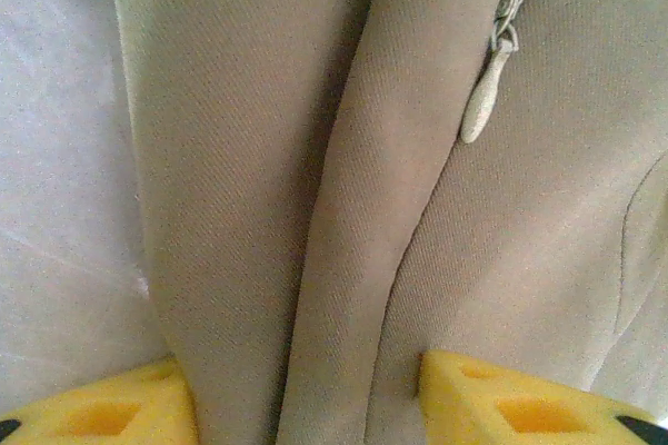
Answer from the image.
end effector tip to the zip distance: 7 cm
